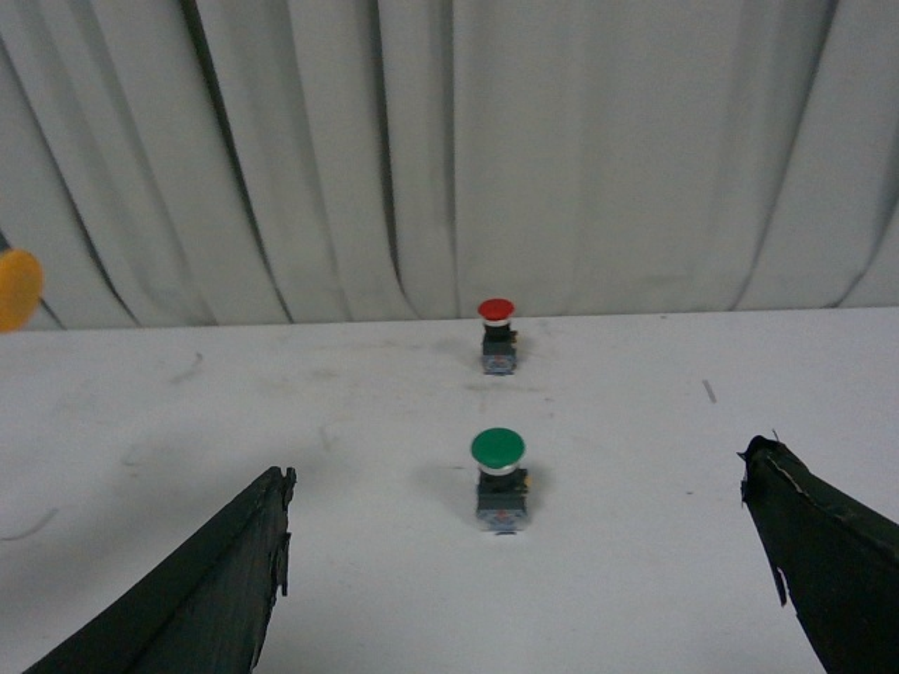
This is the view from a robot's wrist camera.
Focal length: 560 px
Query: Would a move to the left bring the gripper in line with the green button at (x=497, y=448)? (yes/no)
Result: no
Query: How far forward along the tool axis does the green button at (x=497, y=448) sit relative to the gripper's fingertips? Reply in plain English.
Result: The forward offset of the green button at (x=497, y=448) from the gripper's fingertips along the tool axis is 23.0 cm.
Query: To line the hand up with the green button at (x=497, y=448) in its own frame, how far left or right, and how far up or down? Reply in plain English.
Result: The sideways and vertical offset from the gripper's axis to the green button at (x=497, y=448) is 2.5 cm right and 19.3 cm down.
